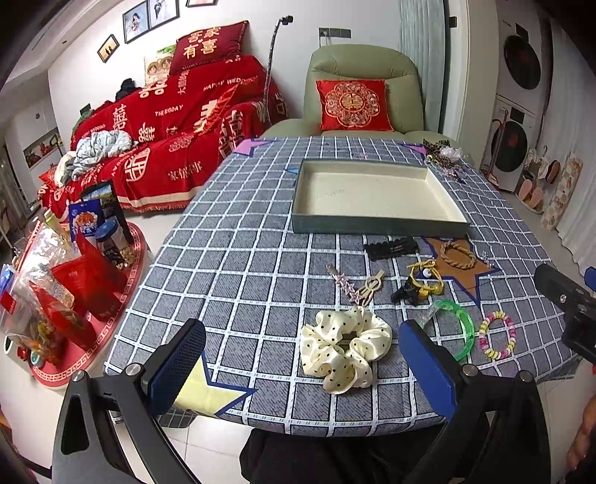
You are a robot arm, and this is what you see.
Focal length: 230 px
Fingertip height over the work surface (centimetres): 11
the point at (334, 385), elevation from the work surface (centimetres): 3
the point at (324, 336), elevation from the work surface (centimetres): 3
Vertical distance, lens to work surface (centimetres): 23
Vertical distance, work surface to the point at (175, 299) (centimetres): 0
